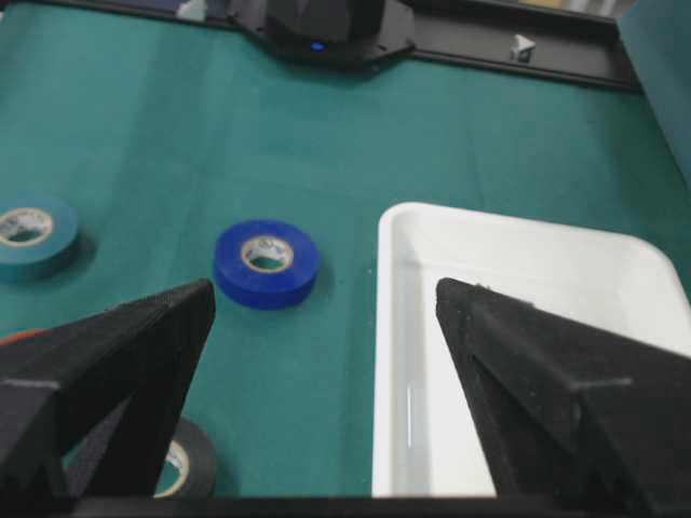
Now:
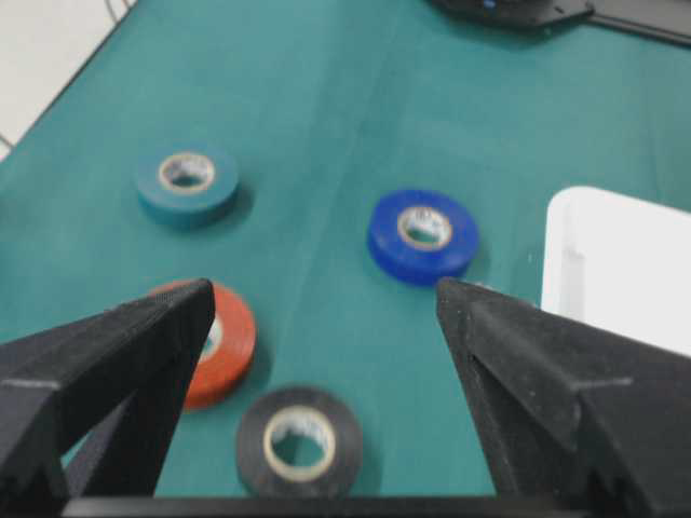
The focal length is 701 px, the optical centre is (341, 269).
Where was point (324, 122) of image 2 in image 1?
[164, 167]
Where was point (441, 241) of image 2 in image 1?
[284, 265]
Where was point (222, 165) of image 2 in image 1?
[60, 216]
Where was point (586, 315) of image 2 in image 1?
[426, 318]
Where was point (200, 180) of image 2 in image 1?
[39, 233]
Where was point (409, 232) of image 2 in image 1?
[253, 260]
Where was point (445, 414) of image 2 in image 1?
[299, 426]
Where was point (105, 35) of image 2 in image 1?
out of view
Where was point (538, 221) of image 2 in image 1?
[375, 238]
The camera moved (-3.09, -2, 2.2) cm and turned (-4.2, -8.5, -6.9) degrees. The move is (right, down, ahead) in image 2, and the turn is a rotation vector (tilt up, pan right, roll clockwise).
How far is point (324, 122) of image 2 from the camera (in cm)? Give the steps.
In image 1: (164, 167)
Lens distortion: small
Corrected for the turn = (164, 167) rotated by (4.2, 8.5, 6.9) degrees = (286, 103)
Disparity in x = 286 - 324 = -38 px
Pixels from centre = 286 - 341 = -55 px
Depth = (focal length * move right - pixels from centre * move ahead) / disparity = (701 * (-3.09) - (-55) * 2.2) / (-38) = (-2166.09 - (-121)) / (-38) = -2045.09 / (-38) = 53.8 cm
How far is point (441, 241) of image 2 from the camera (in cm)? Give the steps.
In image 1: (284, 265)
Lens distortion: small
Corrected for the turn = (284, 265) rotated by (4.2, 8.5, 6.9) degrees = (392, 213)
Disparity in x = 392 - 441 = -49 px
Pixels from centre = 392 - 341 = 51 px
Depth = (focal length * move right - pixels from centre * move ahead) / disparity = (701 * (-3.09) - 51 * 2.2) / (-49) = (-2166.09 - 112.2) / (-49) = -2278.29 / (-49) = 46.5 cm
